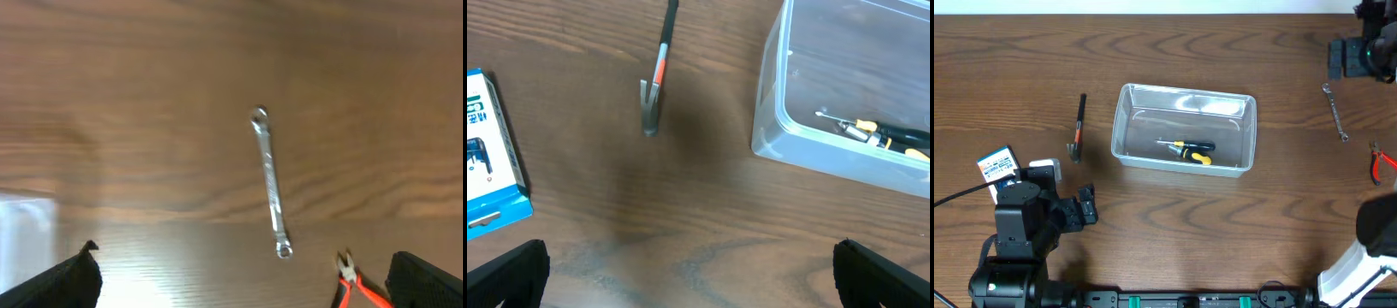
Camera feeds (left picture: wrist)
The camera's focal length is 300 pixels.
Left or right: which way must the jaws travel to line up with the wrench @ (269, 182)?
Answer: Right!
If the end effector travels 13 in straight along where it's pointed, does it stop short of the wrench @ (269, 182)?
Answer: no
